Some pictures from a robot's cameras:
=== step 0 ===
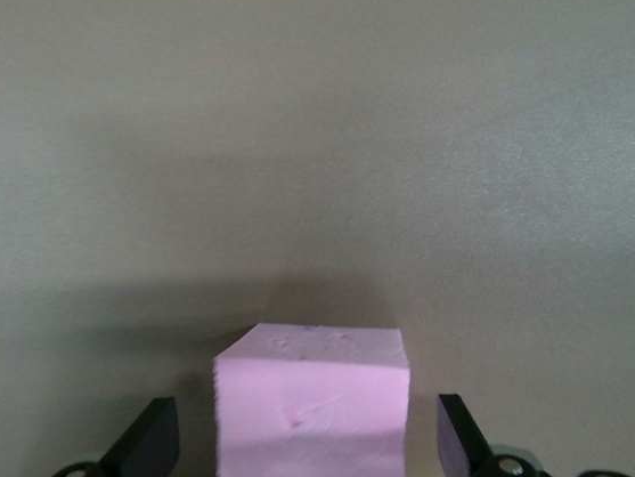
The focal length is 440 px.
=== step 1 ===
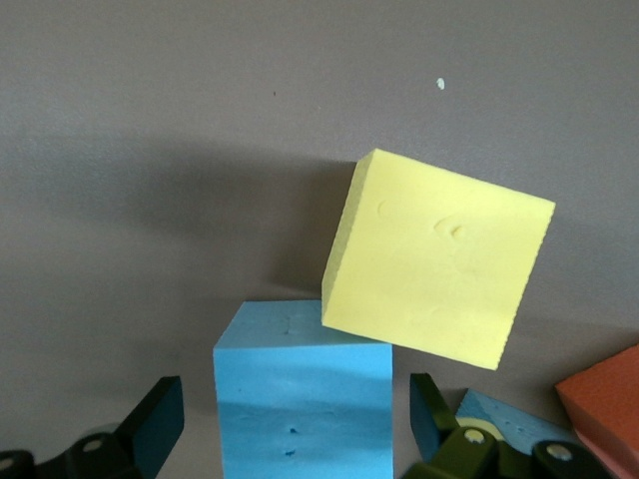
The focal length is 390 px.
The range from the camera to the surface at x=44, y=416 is 19.1 cm.
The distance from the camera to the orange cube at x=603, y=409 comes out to 16.5 cm.
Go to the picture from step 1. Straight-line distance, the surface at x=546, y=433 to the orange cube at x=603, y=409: 2.7 cm.
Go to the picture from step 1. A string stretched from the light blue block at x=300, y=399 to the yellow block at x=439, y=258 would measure 6.6 cm.
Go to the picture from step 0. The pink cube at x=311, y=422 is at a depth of 13.4 cm.
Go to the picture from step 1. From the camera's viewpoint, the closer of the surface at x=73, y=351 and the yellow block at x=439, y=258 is the yellow block at x=439, y=258.
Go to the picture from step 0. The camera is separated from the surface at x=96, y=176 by 21.0 cm.
